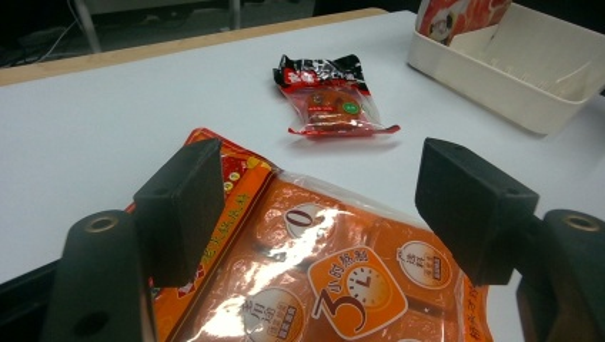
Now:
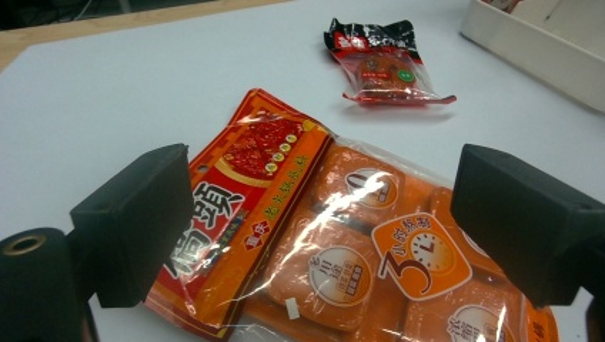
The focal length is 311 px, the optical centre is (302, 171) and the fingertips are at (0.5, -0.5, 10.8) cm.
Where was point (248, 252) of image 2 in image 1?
[180, 300]
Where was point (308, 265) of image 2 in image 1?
[240, 310]
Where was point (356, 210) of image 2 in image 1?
[293, 247]
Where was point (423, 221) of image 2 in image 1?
[360, 255]
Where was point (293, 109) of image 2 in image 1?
[238, 146]
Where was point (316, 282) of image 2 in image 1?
[247, 328]
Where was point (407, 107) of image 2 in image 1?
[354, 138]
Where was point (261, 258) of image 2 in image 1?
[192, 305]
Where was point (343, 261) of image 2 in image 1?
[276, 303]
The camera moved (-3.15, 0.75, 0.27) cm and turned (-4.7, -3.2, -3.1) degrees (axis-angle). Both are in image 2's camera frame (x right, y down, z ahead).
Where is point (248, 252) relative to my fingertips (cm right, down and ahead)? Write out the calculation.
Same point in image 1: (180, 300)
Lens distortion: small
Corrected for the turn = (180, 300) rotated by (4.7, 3.2, 3.1) degrees = (197, 263)
Shift in x = 197 - 248 = -51 px
Pixels from centre = 197 - 302 = -105 px
Depth = (focal length * move right - pixels from centre * move ahead) / shift = (311 * (-3.15) - (-105) * 0.27) / (-51) = (-979.65 - (-28.35)) / (-51) = -951.3 / (-51) = 18.7 cm
Right of the camera = (x - centre x) * depth / focal length = (248 - 302) * 18.7 / 311 = -3.2 cm
Down from the camera = (y - centre y) * depth / focal length = (252 - 171) * 18.7 / 311 = 4.9 cm
Offset = (right, down, depth) - fingertips = (-3.2, 4.9, 18.7) - (0.5, -0.5, 10.8) = (-3.7, 5.4, 7.9) cm
Would closing now pinch that exact spot? no
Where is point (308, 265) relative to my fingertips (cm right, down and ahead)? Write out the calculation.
Same point in image 1: (240, 310)
Lens distortion: small
Corrected for the turn = (240, 310) rotated by (4.7, 3.2, 3.1) degrees = (253, 276)
Shift in x = 253 - 308 = -55 px
Pixels from centre = 253 - 302 = -49 px
Depth = (focal length * move right - pixels from centre * move ahead) / shift = (311 * (-3.15) - (-49) * 0.27) / (-55) = (-979.65 - (-13.23)) / (-55) = -966.42 / (-55) = 17.6 cm
Right of the camera = (x - centre x) * depth / focal length = (308 - 302) * 17.6 / 311 = 0.3 cm
Down from the camera = (y - centre y) * depth / focal length = (265 - 171) * 17.6 / 311 = 5.3 cm
Offset = (right, down, depth) - fingertips = (0.3, 5.3, 17.6) - (0.5, -0.5, 10.8) = (-0.2, 5.8, 6.8) cm
Would closing now pinch that exact spot? no
